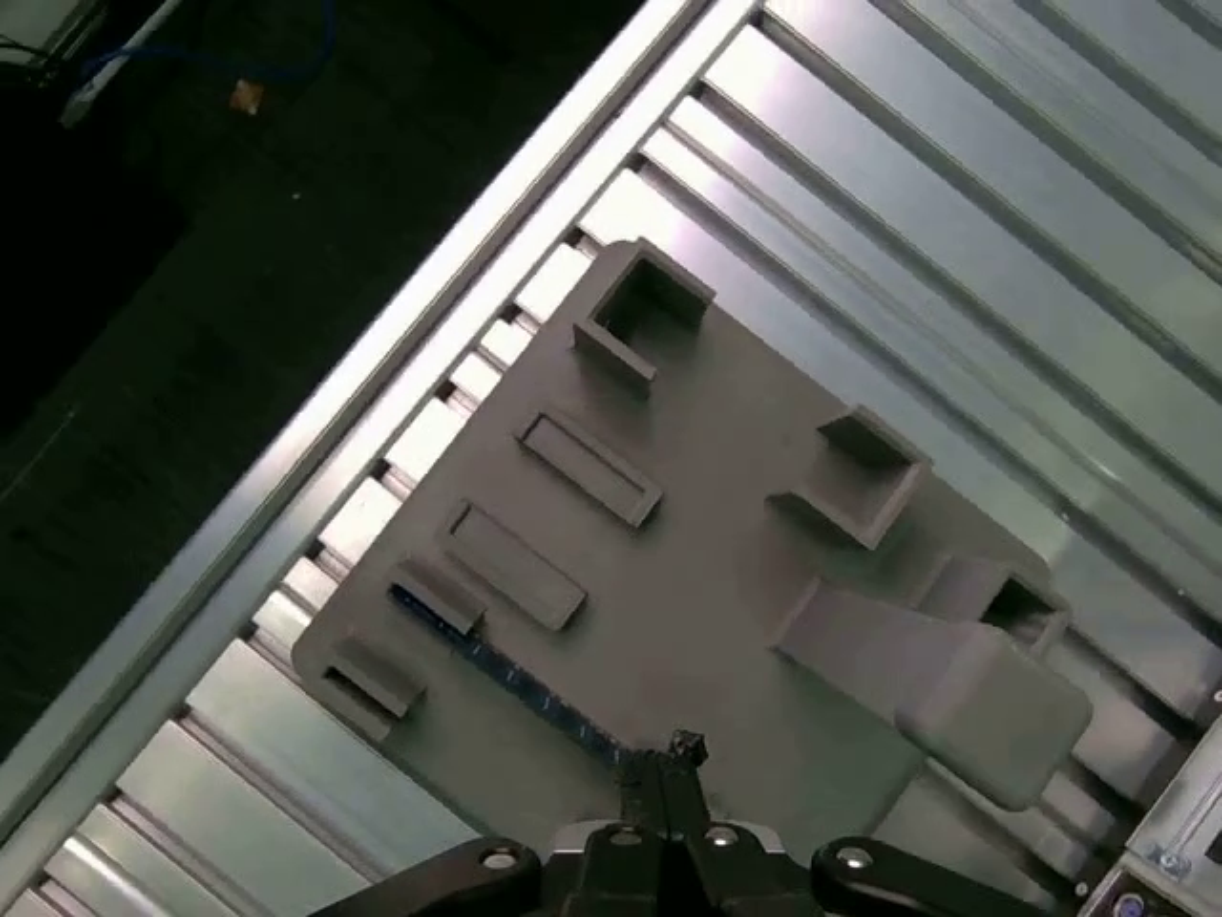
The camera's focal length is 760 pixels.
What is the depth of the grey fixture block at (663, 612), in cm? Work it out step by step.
Physical size ≈ 21.7 cm
Endpoints: (451, 446), (897, 795)
Apparent size = √((897 - 451)² + (795 - 446)²) = 566 px
Distance = focal length · physical size / apparent size = 760 · 21.7 / 566 = 29.1 cm
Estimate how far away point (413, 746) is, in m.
0.282
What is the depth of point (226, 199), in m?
1.109
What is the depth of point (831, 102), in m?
0.305
